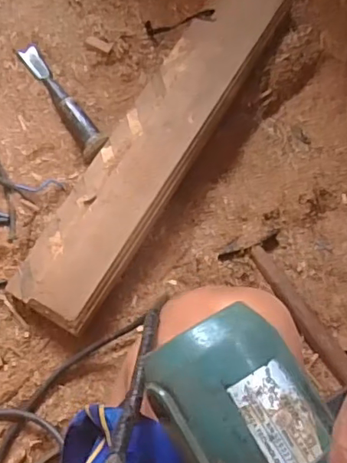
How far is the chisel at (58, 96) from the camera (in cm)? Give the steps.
Opposite edges: (28, 45), (97, 153)
Physical size ≈ 19.2 cm
Size in the image = √((97 - 28)² + (153 - 45)²) = 128 px
Focal length ≈ 530 px
Depth = focal length × physical size / size in the image = 530 × 19.2 / 128 = 79.5 cm
